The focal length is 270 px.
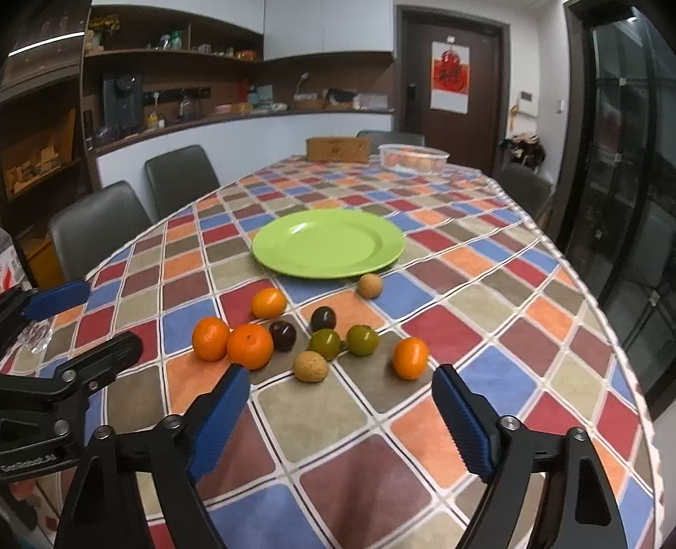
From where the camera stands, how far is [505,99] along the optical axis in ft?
5.11

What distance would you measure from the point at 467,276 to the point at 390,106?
2.04m

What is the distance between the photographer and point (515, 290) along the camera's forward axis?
30.6cm

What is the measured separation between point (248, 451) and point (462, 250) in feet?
1.27

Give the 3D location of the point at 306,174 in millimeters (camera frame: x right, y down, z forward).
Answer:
(-99, -318, 818)

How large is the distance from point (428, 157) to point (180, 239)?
29.33 inches

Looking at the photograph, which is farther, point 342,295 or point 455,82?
point 455,82

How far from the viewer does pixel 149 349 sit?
22.4 cm

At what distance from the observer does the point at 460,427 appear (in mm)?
78

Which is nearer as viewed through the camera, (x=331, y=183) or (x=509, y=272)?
(x=509, y=272)

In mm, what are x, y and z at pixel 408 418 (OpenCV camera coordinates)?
(52, 105, 175)

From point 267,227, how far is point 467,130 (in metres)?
2.30

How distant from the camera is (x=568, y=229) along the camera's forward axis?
137.5cm

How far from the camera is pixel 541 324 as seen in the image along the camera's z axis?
251 mm

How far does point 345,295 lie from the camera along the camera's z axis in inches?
11.75

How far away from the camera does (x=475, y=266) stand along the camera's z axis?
1.163 feet

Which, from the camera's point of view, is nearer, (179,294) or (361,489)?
(361,489)
